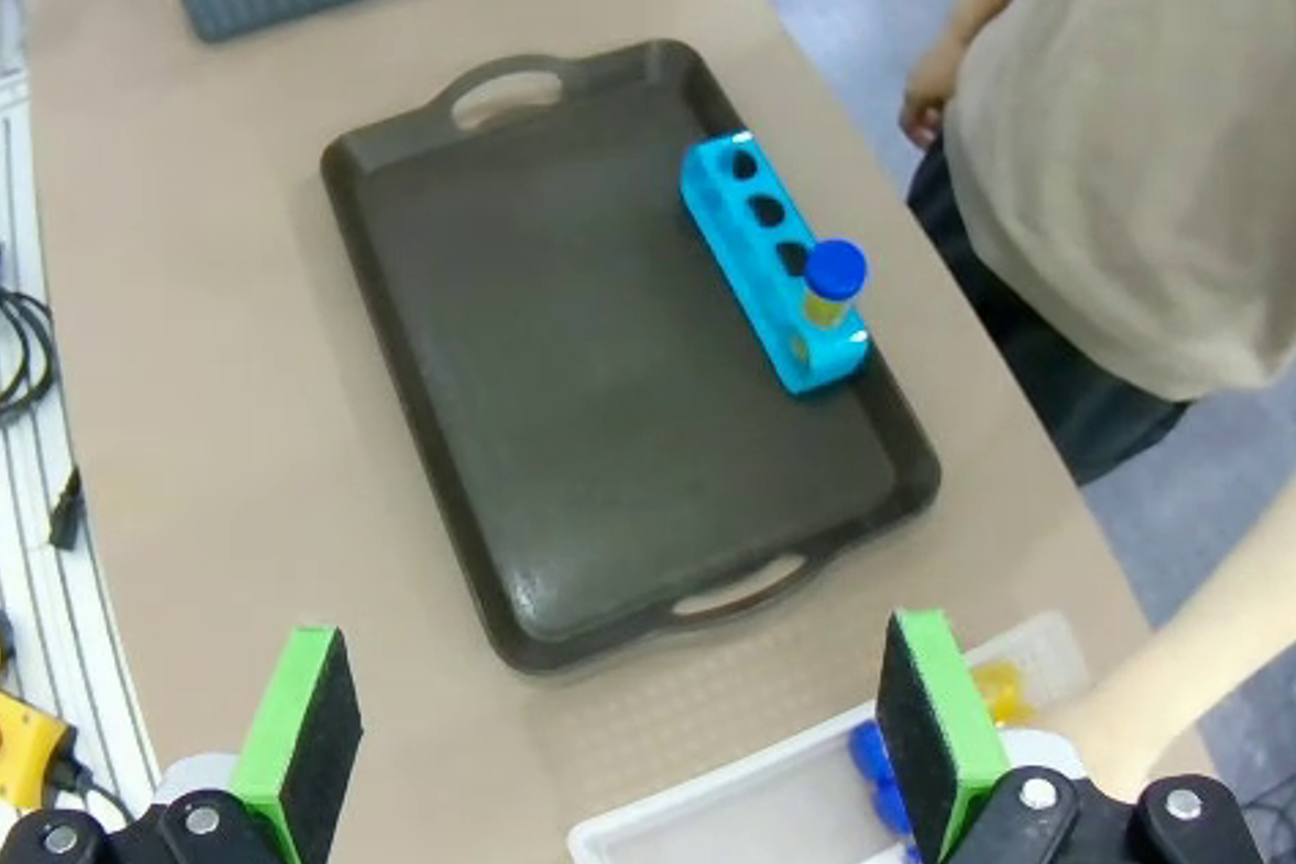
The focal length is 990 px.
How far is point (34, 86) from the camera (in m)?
0.719
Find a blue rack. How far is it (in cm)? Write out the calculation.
Pixel: (745, 211)
Endpoints: (709, 141), (837, 380)
Size in pixels = √((837 - 709)² + (380 - 141)²) = 271 px
Actual size ≈ 17.5 cm
Depth = focal length × actual size / size in pixels = 990 × 17.5 / 271 = 63.9 cm
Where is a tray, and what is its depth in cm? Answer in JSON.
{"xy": [635, 485], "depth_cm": 59.1}
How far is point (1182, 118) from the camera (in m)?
0.520
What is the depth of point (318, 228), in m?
0.667
